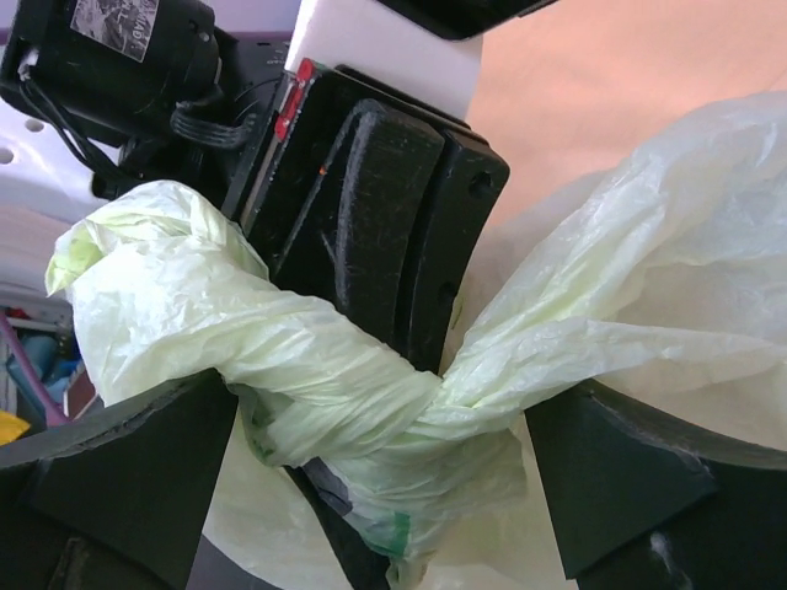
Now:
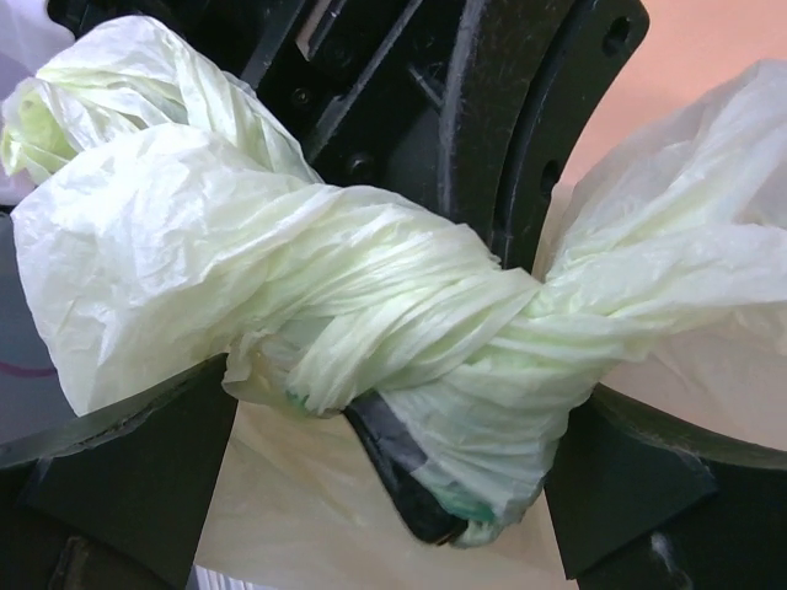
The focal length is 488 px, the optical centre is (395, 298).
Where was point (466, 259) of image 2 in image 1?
moved
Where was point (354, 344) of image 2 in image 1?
moved
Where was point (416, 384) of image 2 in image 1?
moved
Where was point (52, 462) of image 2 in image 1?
on the gripper
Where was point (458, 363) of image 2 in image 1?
moved
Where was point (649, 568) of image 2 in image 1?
on the gripper
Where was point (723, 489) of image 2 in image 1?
on the gripper
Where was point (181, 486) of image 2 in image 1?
on the gripper
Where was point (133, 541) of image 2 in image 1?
on the gripper
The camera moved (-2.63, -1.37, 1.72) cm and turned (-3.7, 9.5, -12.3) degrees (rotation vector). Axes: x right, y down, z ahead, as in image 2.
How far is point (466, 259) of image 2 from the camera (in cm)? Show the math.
Same point in image 1: it moved, so can't triangulate
Estimated depth ≈ 9.5 cm
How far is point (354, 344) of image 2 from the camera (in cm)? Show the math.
Same point in image 1: it moved, so can't triangulate
Estimated depth ≈ 9.9 cm
